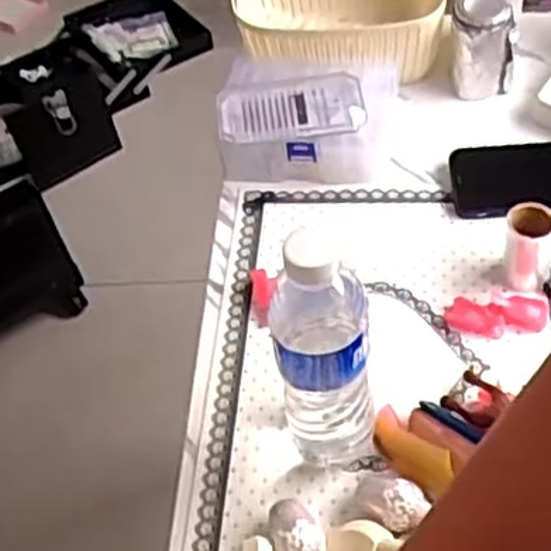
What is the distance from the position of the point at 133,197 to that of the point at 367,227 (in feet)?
2.876

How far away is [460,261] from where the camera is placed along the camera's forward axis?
0.776m

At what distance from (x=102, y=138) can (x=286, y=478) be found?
0.957 meters

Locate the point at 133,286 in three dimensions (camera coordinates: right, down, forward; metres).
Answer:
(-0.253, 0.020, 1.718)

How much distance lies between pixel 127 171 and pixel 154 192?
0.076 meters

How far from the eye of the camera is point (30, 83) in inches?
61.95

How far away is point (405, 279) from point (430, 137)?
0.168 metres

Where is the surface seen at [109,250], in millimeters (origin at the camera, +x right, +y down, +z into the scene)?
(-285, -46, 1659)

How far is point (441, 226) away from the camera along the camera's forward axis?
2.625ft

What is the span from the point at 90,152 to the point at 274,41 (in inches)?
27.53

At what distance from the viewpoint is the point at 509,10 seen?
0.843m

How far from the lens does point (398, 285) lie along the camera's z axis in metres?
0.770

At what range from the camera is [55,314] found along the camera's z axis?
168.2 cm

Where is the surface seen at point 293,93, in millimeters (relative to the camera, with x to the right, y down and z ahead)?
(18, -166, 835)

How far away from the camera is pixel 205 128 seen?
64.60 inches

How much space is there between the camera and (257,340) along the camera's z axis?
0.751 m

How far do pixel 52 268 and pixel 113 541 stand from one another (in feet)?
1.590

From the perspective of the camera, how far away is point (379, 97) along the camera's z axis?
2.988 ft
